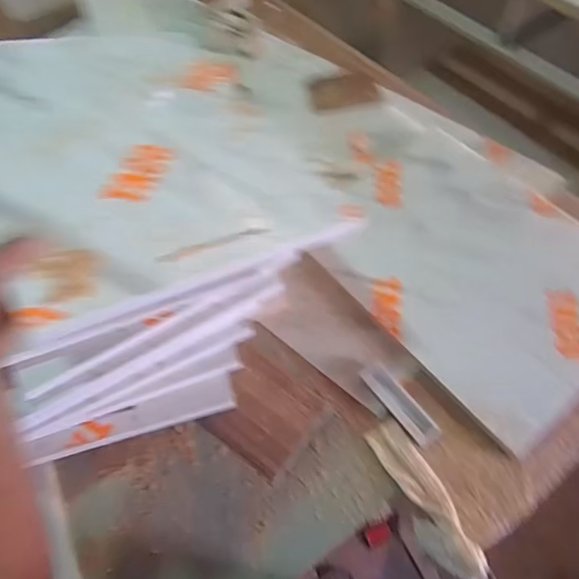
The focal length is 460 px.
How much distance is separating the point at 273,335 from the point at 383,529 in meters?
0.860

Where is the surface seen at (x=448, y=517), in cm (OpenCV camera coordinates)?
(20.4, 29.2, 59.2)

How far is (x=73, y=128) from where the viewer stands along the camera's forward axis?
574mm

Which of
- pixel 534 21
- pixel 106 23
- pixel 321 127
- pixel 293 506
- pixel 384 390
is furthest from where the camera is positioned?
pixel 534 21

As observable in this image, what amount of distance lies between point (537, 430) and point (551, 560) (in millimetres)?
986

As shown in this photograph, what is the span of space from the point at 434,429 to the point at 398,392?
0.069 metres

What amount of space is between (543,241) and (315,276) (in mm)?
379

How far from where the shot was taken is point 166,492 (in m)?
0.637

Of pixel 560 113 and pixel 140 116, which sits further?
pixel 560 113

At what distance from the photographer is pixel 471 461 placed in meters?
0.630

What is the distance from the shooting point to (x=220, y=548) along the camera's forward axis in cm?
59.9

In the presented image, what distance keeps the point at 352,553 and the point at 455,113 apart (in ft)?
6.565

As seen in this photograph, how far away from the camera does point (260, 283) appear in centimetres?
65.7

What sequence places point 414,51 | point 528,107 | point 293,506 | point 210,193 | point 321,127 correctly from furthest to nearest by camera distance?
point 414,51
point 528,107
point 321,127
point 293,506
point 210,193

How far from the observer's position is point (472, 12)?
174.6 cm

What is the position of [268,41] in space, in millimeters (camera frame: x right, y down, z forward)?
(-53, -632, 1178)

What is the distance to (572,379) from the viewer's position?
66.7 centimetres

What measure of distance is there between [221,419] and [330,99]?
2.435 feet

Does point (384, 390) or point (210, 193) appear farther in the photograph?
point (384, 390)

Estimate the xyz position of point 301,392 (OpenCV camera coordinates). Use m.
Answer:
(0.019, 0.154, 0.694)

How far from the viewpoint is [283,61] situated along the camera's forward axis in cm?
117.9

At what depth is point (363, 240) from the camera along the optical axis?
0.802 meters
